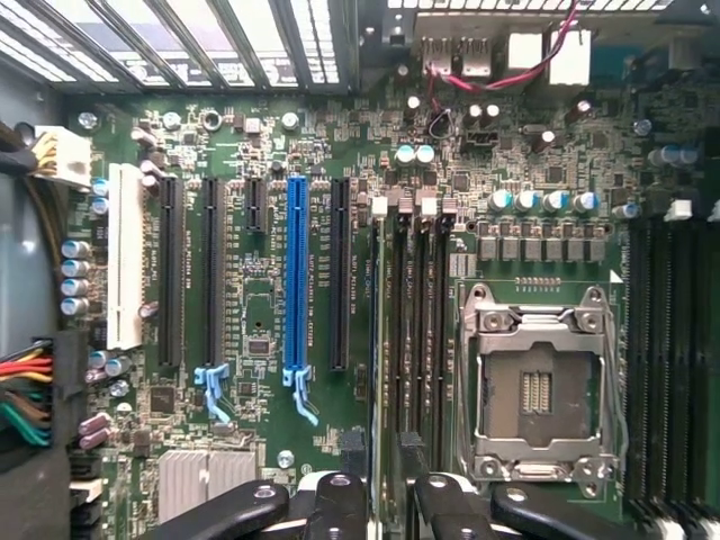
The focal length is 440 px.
[request] Give me the depth of pixel <21, 515>. Measure in cm. A rough figure will do. Return JSON.
[reply] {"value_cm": 17}
[request] I'd like the distance from the camera to pixel <494, 92>. Measure in cm. A rough figure will do. Return JSON.
[reply] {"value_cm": 21}
[request] Depth estimate for pixel <464, 388>, please. Measure in cm. A rough figure will do. Return JSON.
[reply] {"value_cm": 21}
[request] Which is closest to the camera between pixel <232, 38> and pixel <249, 380>? Return JSON.
[reply] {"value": "pixel <232, 38>"}
[request] What's the distance to pixel <91, 356> from the camera position, in cm? A rough figure will do. Return JSON.
[reply] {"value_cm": 21}
[request] Is pixel <179, 311> less than 10cm out from the lens? Return JSON.
[reply] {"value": false}
